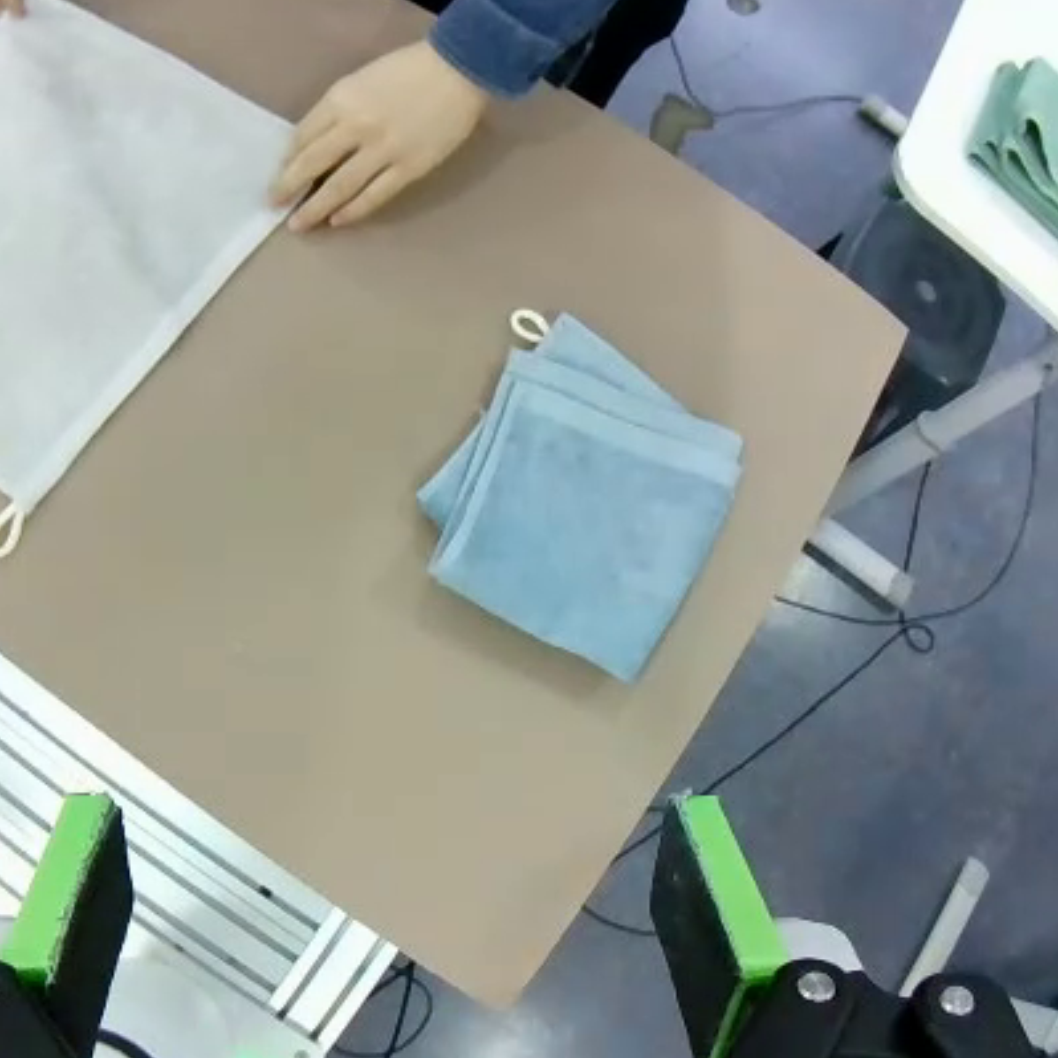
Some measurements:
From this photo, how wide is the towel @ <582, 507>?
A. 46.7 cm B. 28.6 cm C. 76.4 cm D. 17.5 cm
D
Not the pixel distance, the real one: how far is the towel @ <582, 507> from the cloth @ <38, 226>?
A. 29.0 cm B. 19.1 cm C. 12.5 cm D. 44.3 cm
D
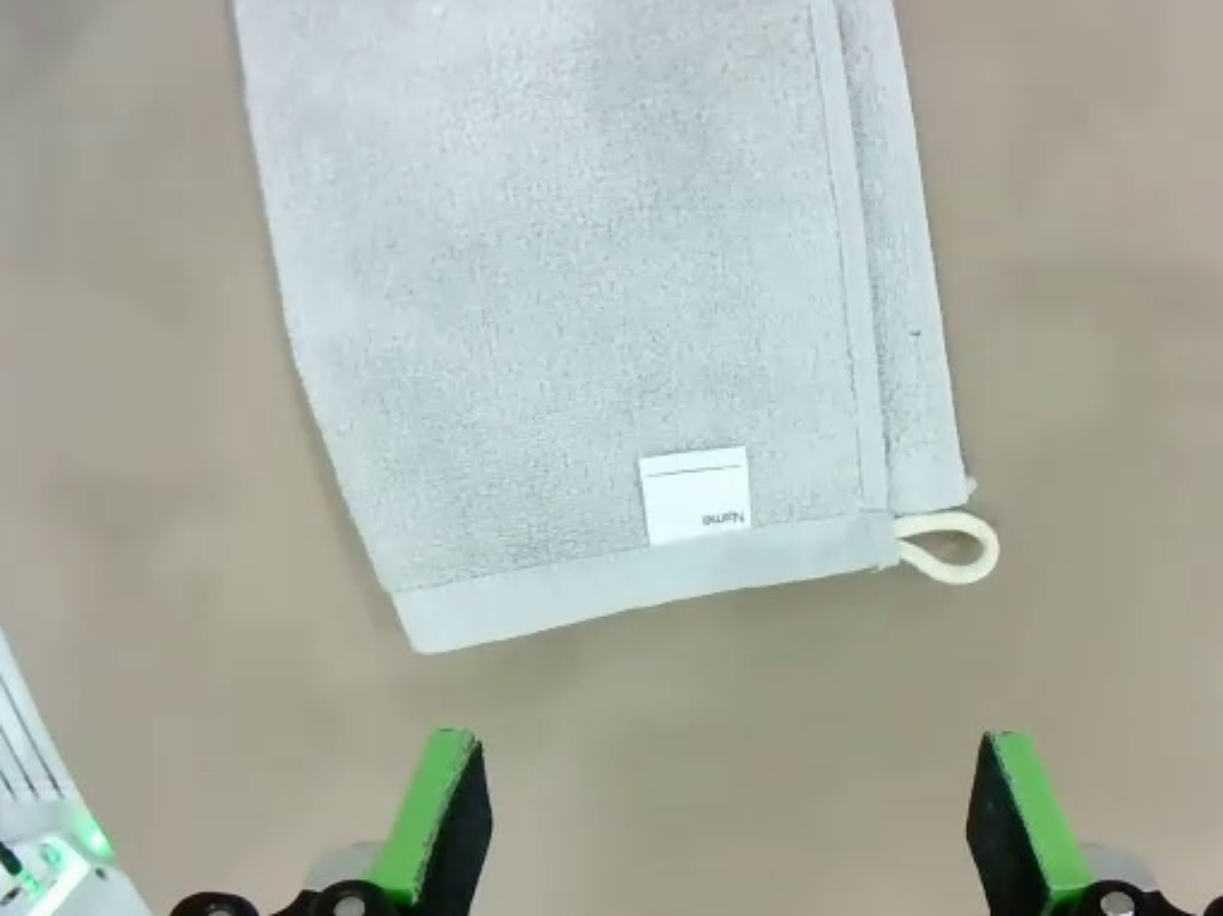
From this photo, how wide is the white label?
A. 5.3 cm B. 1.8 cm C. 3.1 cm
C
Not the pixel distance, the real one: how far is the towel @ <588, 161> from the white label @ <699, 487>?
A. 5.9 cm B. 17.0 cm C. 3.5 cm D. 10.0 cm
D
